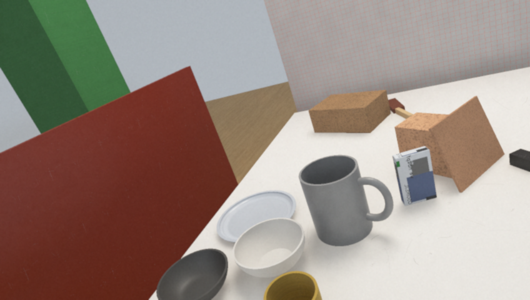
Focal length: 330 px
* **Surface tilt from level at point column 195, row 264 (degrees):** 54
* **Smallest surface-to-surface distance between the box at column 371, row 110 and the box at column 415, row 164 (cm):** 26.6
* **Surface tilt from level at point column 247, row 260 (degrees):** 50
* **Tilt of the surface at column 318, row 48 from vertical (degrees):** 0
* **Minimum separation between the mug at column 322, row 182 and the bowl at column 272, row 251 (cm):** 1.9
